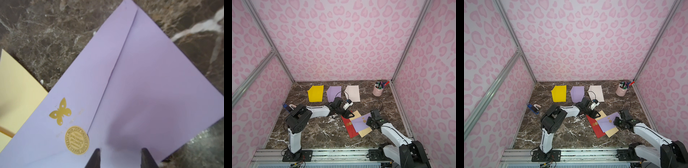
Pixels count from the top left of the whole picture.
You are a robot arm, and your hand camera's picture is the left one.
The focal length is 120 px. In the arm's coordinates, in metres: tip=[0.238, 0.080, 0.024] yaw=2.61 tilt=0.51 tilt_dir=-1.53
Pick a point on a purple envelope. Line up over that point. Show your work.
Purple envelope: pixel (135, 82)
Spot straight below the gripper: (125, 147)
Offset right in the picture: about 0.009 m
Offset up in the picture: about 0.054 m
Picture right, in the arm's axes = (cos(yaw), sin(yaw)) = (cos(2.61), sin(2.61)) = (-0.862, 0.507)
Picture up, in the arm's axes = (-sin(yaw), cos(yaw)) = (-0.507, -0.862)
Move = offset right * picture right + offset up * picture up = 0.009 * (-0.862, 0.507) + 0.054 * (-0.507, -0.862) = (-0.035, -0.042) m
Target = tip + move = (0.238, 0.080) + (-0.035, -0.042) = (0.203, 0.038) m
Distance to move = sqrt((-0.035)^2 + (-0.042)^2) = 0.055 m
Lined up before the move (within 0.02 m)? 0.055 >= 0.02, so no
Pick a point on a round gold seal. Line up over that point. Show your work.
Round gold seal: pixel (77, 139)
Spot straight below the gripper: (125, 147)
Offset right in the picture: about -0.048 m
Offset up in the picture: about 0.001 m
Picture right, in the arm's axes = (cos(yaw), sin(yaw)) = (cos(2.61), sin(2.61)) = (-0.862, 0.507)
Picture up, in the arm's axes = (-sin(yaw), cos(yaw)) = (-0.507, -0.862)
Move = offset right * picture right + offset up * picture up = -0.048 * (-0.862, 0.507) + 0.001 * (-0.507, -0.862) = (0.041, -0.025) m
Target = tip + move = (0.238, 0.080) + (0.041, -0.025) = (0.279, 0.055) m
Distance to move = sqrt(0.041^2 + (-0.025)^2) = 0.048 m
Lined up before the move (within 0.02 m)? 0.048 >= 0.02, so no
